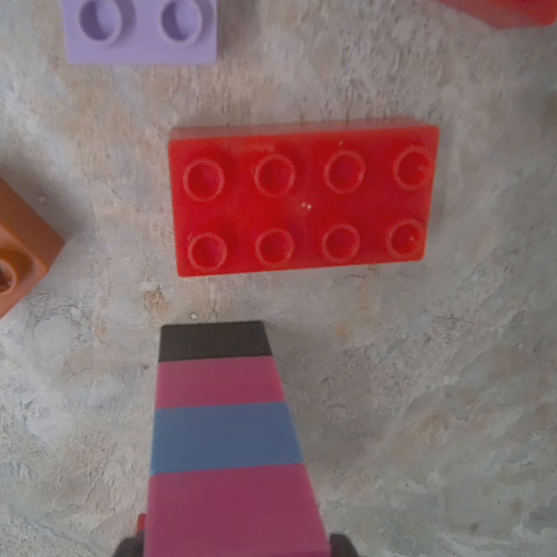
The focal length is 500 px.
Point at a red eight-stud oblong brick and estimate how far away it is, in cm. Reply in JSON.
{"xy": [301, 198], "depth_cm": 10.5}
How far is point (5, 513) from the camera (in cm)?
16.3
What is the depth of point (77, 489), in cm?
16.1
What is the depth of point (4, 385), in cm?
14.4
